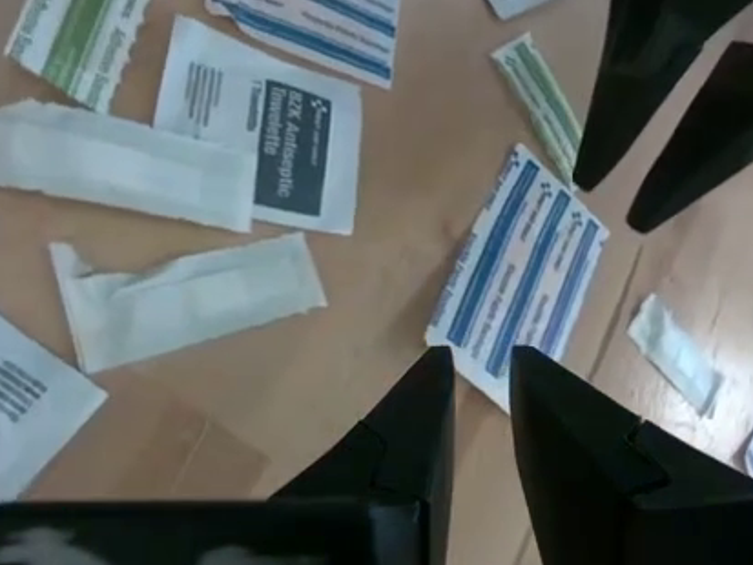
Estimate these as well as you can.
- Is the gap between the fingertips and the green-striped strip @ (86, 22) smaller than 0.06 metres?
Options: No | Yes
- No
